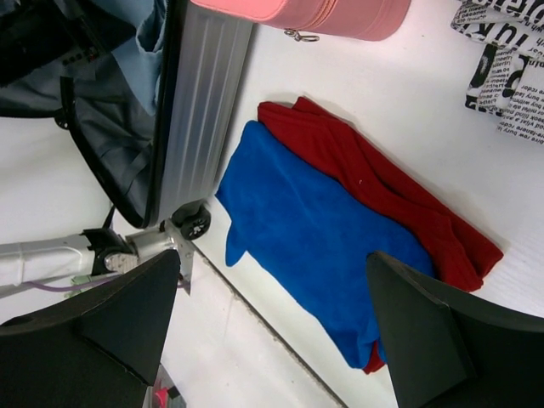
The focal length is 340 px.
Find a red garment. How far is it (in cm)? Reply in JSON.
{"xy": [463, 255], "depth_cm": 25.5}
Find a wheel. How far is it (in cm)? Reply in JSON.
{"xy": [193, 227], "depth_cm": 56.7}
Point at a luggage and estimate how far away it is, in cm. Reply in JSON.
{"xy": [371, 20], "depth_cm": 25.2}
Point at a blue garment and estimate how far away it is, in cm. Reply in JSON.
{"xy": [308, 233], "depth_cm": 37.5}
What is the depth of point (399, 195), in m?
0.30
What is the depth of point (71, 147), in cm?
83.9
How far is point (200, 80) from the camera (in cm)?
37.2
